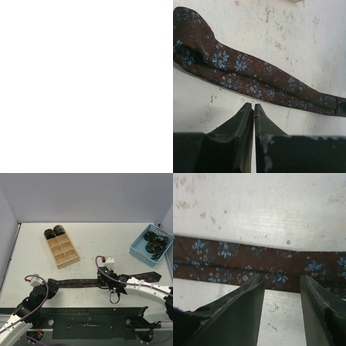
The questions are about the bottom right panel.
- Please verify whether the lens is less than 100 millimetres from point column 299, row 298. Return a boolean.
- False
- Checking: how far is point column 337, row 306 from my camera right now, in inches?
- 3 inches.
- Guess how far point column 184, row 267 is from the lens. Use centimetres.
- 25 centimetres.
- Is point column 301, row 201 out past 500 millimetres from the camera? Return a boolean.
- False
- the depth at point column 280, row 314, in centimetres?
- 22 centimetres.
